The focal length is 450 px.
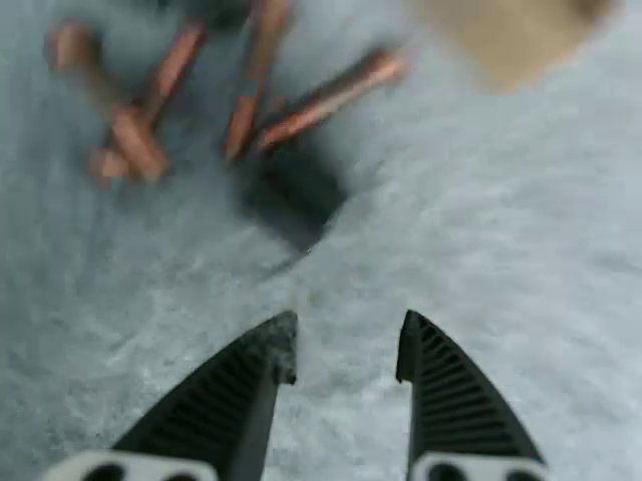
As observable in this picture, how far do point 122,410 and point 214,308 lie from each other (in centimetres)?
5.2

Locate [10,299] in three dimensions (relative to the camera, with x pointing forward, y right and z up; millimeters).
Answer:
(176, -125, -23)

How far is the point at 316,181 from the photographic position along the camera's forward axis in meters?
0.20

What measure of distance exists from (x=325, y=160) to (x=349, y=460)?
0.432 feet

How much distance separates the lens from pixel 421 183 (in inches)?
8.44

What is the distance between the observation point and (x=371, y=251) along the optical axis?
206 mm

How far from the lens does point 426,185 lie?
21.5cm

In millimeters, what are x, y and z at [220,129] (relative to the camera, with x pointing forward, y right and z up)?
(199, -49, 49)

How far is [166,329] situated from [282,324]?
9.2cm

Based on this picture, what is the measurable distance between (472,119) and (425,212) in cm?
5.4

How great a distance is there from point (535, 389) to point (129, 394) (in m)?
0.18

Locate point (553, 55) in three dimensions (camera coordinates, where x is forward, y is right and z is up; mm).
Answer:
(182, 89, 74)

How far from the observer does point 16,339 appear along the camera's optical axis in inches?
6.87

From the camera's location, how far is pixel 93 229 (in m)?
0.18

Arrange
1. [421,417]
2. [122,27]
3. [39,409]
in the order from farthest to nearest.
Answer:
[122,27]
[39,409]
[421,417]

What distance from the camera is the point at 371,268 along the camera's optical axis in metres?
0.20

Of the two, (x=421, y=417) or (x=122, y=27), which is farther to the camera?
(x=122, y=27)

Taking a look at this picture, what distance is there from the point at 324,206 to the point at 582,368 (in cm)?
14.9

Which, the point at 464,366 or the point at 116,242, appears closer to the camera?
the point at 464,366

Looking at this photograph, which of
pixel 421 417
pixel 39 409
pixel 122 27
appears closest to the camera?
pixel 421 417

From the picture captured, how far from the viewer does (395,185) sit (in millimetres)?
212

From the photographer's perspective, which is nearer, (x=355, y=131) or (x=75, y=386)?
(x=75, y=386)

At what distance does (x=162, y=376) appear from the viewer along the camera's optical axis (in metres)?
0.18
